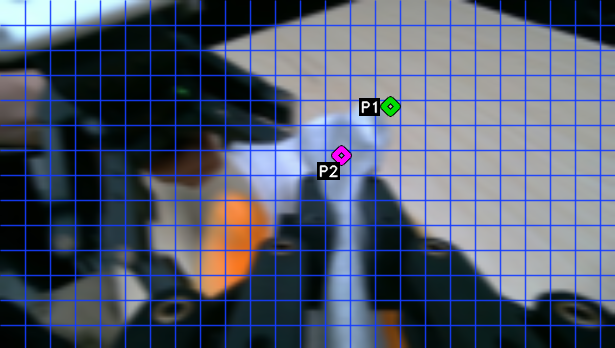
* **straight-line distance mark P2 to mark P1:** 276 mm
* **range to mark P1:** 351 mm
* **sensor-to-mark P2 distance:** 97 mm
